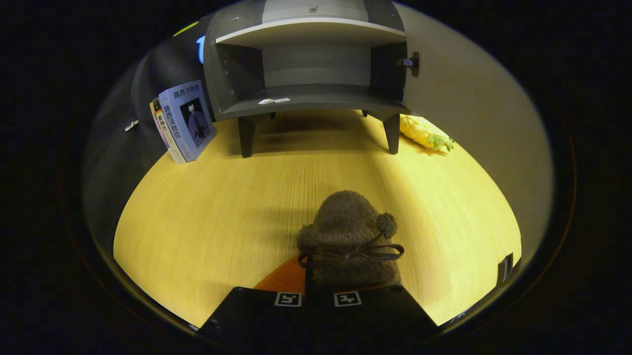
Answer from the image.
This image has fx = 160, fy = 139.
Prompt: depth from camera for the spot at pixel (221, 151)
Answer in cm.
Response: ~38cm

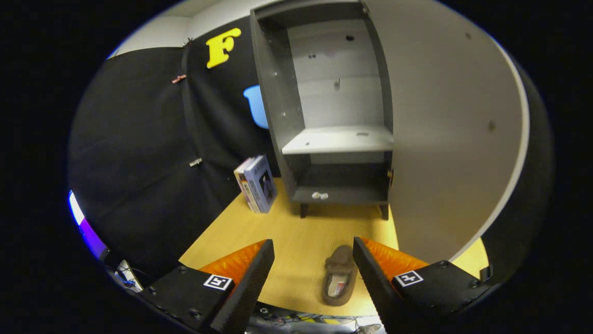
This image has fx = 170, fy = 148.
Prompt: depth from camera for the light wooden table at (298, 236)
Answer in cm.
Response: ~56cm

